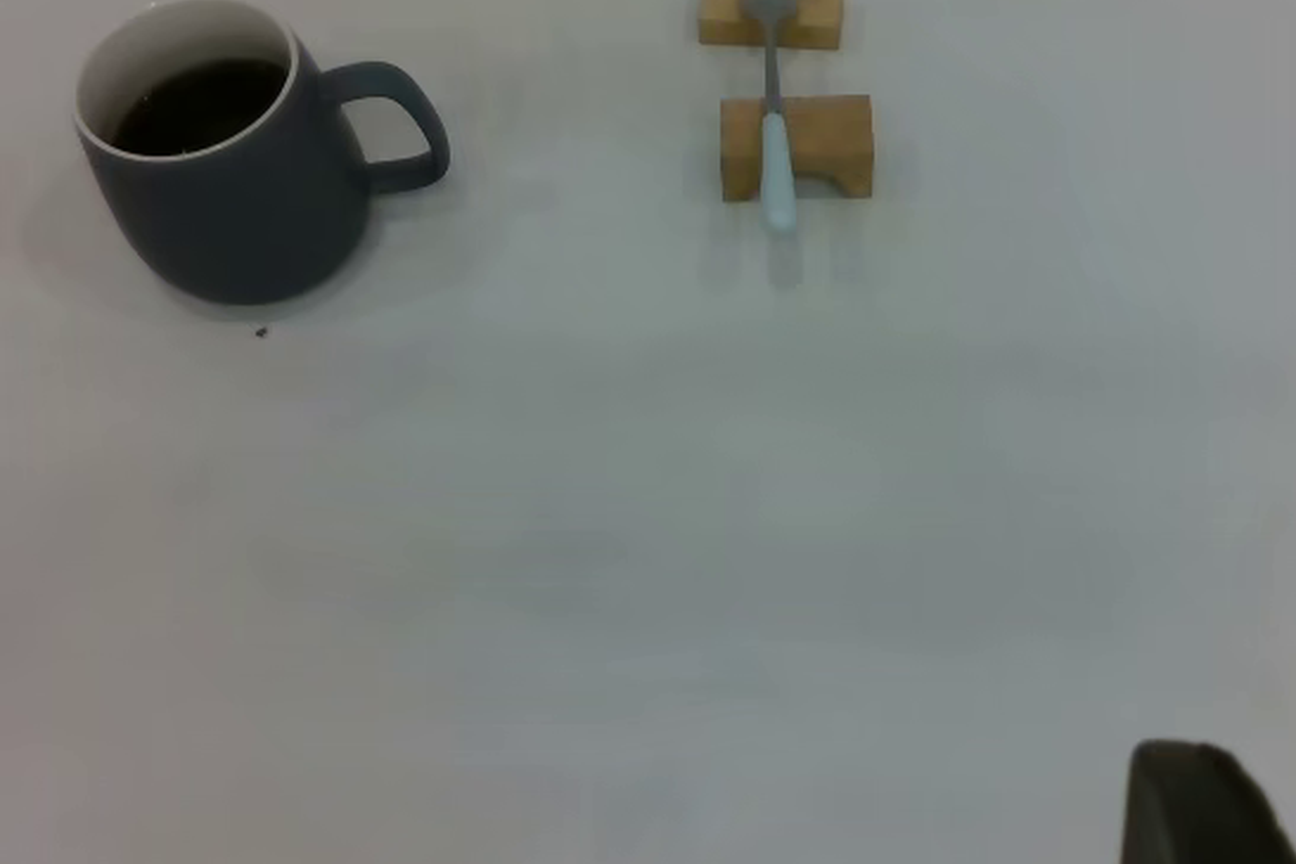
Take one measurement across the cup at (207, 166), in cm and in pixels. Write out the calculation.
Real size ≈ 9.7 cm
Opposite edges: (128, 239), (317, 67)
Size in the image = √((317 − 128)² + (239 − 67)²) = 256 px
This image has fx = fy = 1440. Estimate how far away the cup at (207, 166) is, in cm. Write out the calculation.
Distance = focal length × real size ÷ size in the image = 1440 × 9.7 ÷ 256 = 54.6 cm
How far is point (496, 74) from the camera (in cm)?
63.3
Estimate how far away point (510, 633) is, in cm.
51.4
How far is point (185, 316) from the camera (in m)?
0.57
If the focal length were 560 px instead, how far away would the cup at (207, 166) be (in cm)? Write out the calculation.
Distance = focal length × real size ÷ size in the image = 560 × 9.7 ÷ 256 = 21.2 cm
